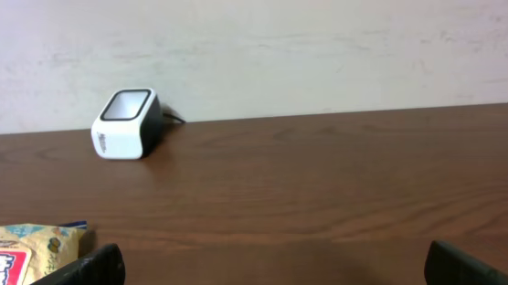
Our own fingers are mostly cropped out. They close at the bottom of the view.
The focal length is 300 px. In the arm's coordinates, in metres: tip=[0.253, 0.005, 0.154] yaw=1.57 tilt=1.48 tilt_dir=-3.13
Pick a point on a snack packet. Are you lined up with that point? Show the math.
Snack packet: pixel (26, 249)
Going straight down, the gripper lands: below the picture
Offset right in the picture ≈ -0.224 m
Offset up in the picture ≈ 0.117 m
Picture right, in the arm's axes = (cos(yaw), sin(yaw)) = (cos(1.57), sin(1.57)) = (0.001, 1.000)
Picture up, in the arm's axes = (-sin(yaw), cos(yaw)) = (-1.000, 0.001)
Move = offset right · picture right + offset up · picture up = -0.224 · (0.001, 1.000) + 0.117 · (-1.000, 0.001) = (-0.117, -0.224) m
Target = tip + move = (0.253, 0.005) + (-0.117, -0.224) = (0.136, -0.219) m
Distance to move = √((-0.117)² + (-0.224)²) = 0.253 m
Lined up (within 0.02 m)? 0.253 ≥ 0.02, so no
